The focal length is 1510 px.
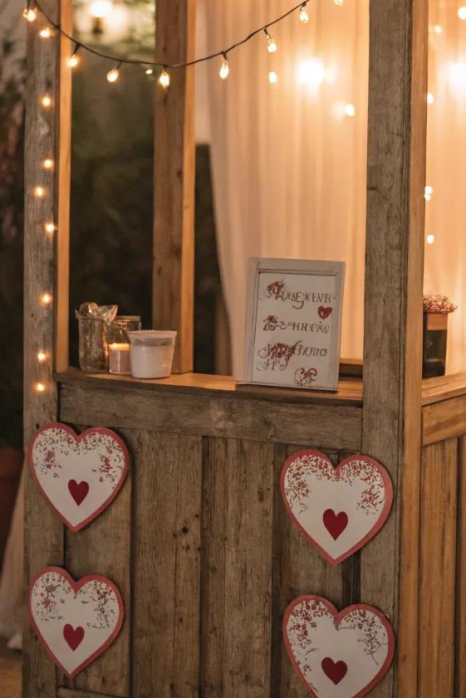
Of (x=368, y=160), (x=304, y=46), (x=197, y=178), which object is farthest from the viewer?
(x=197, y=178)

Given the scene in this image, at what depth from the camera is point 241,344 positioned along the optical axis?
18.8ft

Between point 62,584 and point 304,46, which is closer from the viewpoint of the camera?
point 62,584

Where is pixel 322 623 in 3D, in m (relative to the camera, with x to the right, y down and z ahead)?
(0.22, 0.68, 3.81)

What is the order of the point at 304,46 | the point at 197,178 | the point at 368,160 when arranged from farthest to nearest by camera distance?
the point at 197,178 > the point at 304,46 > the point at 368,160

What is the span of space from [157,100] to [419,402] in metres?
1.44

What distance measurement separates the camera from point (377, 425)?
12.1 ft

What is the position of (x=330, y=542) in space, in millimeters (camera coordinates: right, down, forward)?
(242, 481, 3791)

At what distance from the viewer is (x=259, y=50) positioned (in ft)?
17.9

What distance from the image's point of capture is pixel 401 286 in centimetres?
365

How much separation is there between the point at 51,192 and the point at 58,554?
99cm

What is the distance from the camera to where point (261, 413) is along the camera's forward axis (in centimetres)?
386

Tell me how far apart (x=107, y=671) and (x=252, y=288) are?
111cm

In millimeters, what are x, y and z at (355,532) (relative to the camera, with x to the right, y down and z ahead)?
(302, 451, 3751)

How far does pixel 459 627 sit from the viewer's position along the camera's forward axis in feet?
13.4

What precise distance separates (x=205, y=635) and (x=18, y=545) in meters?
1.41

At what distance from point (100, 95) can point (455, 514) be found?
367 cm

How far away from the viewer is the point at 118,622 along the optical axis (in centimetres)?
410

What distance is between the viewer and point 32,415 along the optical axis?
4.22 m

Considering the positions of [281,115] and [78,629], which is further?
[281,115]

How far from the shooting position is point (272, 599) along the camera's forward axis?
3906 mm

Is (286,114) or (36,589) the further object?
(286,114)

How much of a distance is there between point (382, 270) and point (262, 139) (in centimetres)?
197
